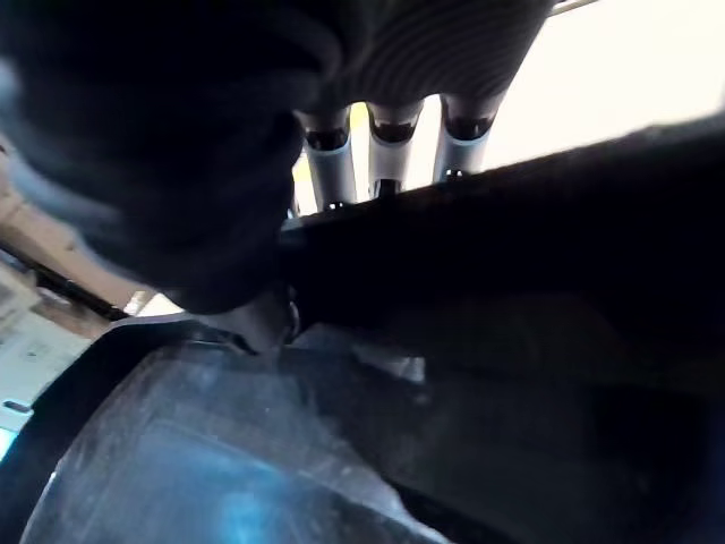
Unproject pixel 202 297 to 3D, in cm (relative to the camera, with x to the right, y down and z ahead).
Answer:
(-2.8, 0.1, 7.1)

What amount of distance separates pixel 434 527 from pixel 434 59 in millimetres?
112

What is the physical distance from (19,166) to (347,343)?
11.0 cm

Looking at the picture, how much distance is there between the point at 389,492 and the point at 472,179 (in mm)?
91

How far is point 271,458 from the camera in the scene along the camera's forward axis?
5.18 inches

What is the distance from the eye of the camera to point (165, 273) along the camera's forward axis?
0.201 feet

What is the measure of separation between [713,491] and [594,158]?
0.262ft

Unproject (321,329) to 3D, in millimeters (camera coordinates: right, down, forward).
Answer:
(-10, 16, 145)

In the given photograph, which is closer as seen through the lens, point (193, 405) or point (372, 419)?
point (372, 419)

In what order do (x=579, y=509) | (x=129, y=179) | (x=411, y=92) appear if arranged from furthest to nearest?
(x=579, y=509)
(x=411, y=92)
(x=129, y=179)

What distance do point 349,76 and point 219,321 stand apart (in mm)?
58

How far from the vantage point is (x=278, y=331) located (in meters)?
0.096

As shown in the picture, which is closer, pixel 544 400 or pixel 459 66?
pixel 459 66

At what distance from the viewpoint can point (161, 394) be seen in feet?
0.622

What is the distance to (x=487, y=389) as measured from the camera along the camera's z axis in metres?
0.113

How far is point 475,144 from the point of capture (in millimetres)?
96

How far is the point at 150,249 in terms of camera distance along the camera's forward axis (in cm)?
5.7

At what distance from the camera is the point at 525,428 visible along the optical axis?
0.103 metres

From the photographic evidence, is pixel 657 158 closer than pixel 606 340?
Yes

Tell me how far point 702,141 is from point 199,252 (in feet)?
0.287

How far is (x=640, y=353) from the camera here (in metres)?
0.098

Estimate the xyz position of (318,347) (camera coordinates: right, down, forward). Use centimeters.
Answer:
(-1.1, 2.3, 14.6)

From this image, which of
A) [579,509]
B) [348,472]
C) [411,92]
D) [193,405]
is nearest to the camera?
[411,92]
